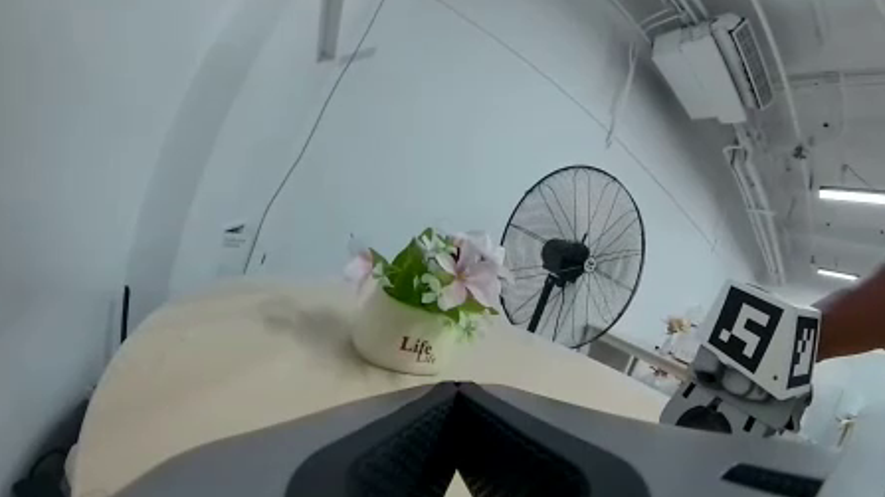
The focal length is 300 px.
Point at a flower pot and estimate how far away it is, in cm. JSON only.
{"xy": [394, 335], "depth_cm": 31.2}
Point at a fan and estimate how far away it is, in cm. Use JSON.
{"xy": [575, 240], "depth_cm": 123.0}
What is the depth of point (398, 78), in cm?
142.1
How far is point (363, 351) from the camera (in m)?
0.317
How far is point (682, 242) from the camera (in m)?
2.783
